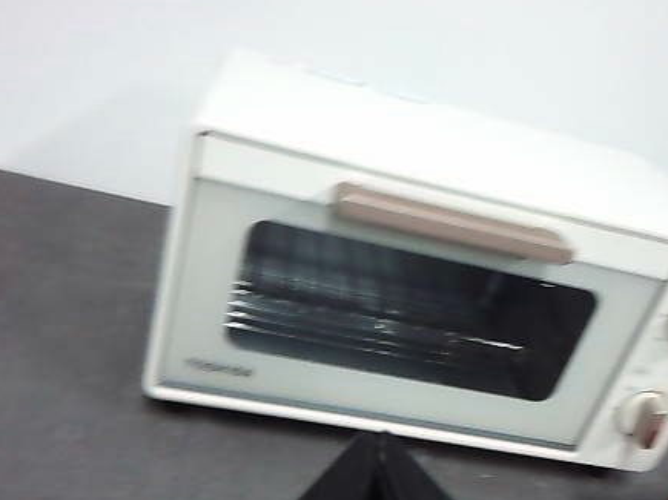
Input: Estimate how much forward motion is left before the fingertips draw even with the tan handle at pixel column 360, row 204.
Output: 232 mm along the approach axis.
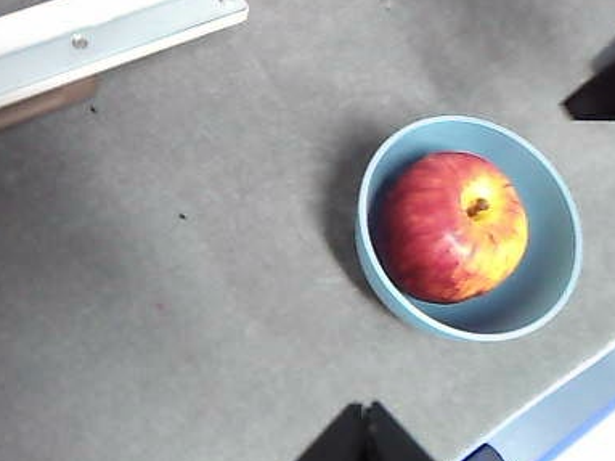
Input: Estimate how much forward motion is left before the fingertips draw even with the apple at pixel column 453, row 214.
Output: 222 mm along the approach axis.
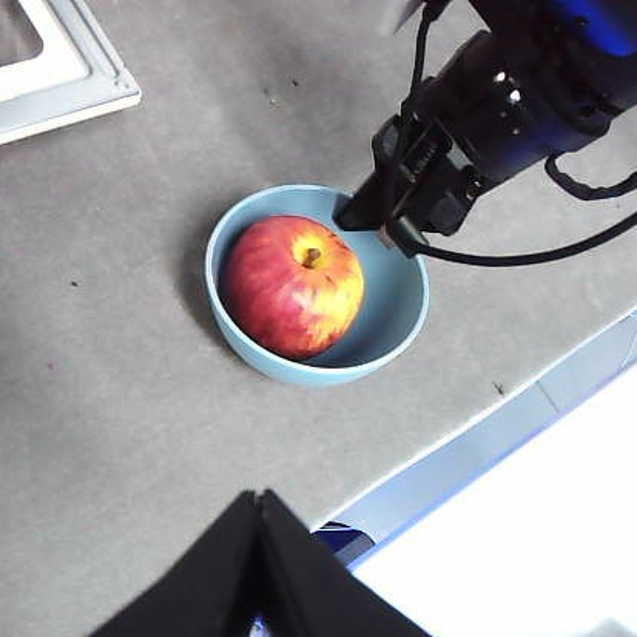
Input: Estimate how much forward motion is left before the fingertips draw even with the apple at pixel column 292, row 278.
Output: 236 mm along the approach axis.
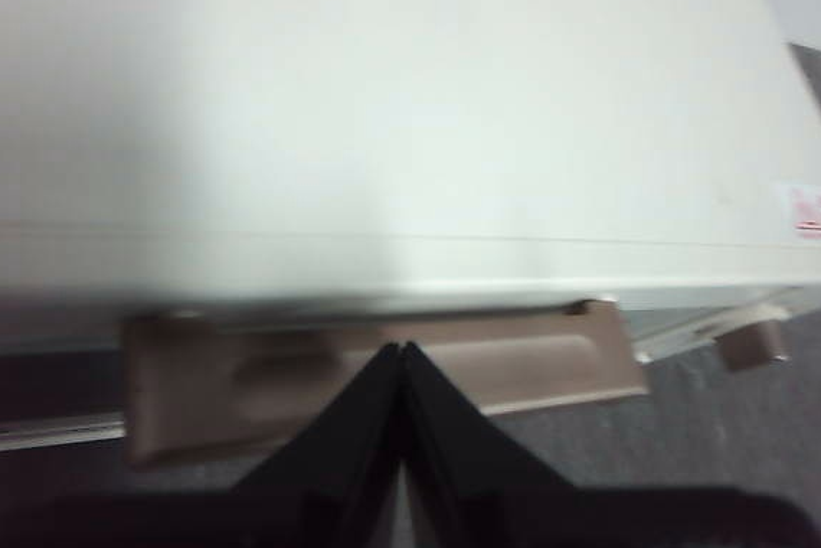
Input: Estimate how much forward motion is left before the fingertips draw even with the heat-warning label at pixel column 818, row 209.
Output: 120 mm along the approach axis.
